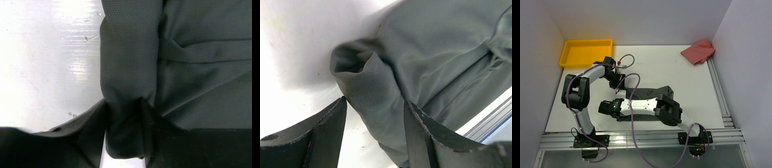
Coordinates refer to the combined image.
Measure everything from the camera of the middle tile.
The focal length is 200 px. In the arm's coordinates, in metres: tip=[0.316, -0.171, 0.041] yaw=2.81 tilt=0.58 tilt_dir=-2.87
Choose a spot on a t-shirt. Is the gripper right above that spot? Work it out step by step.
T-shirt: at (448, 44)
Spot straight below the gripper: (368, 95)
Error right in the picture ~ 0.089 m
Error up in the picture ~ 0.024 m
Picture right, in the arm's axes = (cos(yaw), sin(yaw)) = (cos(2.81), sin(2.81)) = (-0.946, 0.326)
Picture up, in the arm's axes = (-sin(yaw), cos(yaw)) = (-0.326, -0.946)
Move = error right * picture right + error up * picture up = 0.089 * (-0.946, 0.326) + 0.024 * (-0.326, -0.946) = (-0.092, 0.006) m
New position = tip + move = (0.316, -0.171) + (-0.092, 0.006) = (0.224, -0.165) m
Distance to move = sqrt((-0.092)**2 + 0.006**2) = 0.092 m
Lined up (within 0.02 m)? 0.092 >= 0.02, so no
